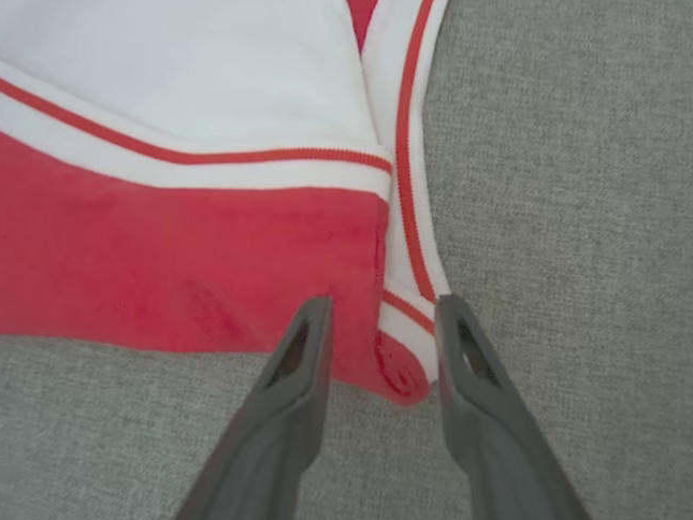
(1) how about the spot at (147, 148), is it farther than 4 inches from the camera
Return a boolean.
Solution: True
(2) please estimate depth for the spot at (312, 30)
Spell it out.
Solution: Six inches
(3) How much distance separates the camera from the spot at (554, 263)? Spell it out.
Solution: Five inches
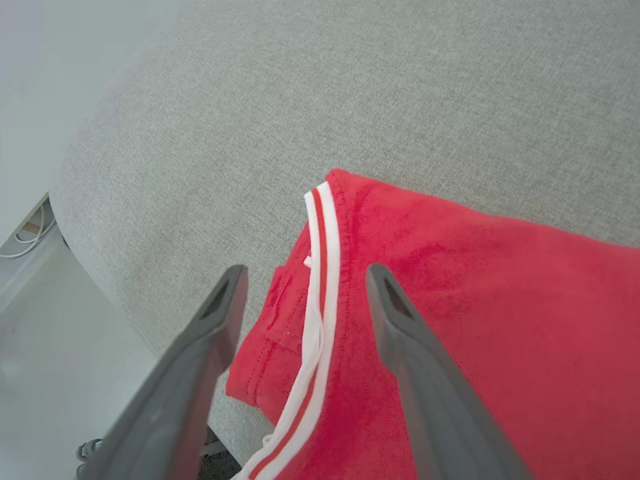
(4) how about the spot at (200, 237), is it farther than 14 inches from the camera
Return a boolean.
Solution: False
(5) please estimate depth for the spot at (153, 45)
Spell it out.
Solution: Fourteen inches
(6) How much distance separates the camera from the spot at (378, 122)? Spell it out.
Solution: Eight inches
